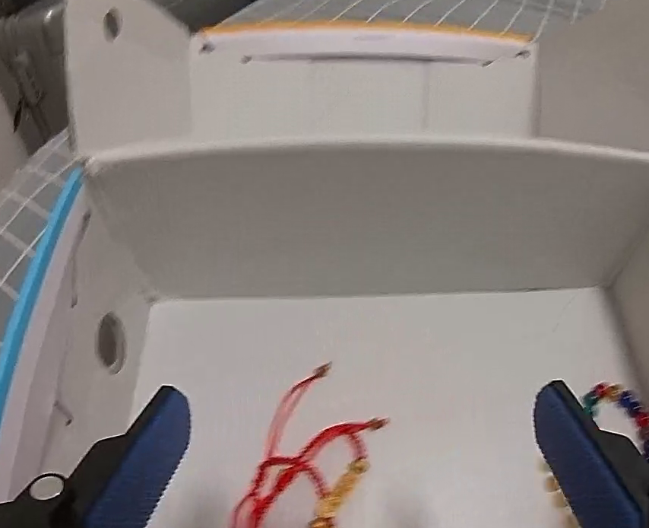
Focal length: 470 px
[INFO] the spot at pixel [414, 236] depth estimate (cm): 26.1
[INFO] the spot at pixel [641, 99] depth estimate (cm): 24.5
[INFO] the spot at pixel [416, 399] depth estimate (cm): 25.7
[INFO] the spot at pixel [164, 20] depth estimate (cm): 33.3
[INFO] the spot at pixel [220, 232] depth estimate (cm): 25.6
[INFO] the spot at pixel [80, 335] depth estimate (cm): 20.8
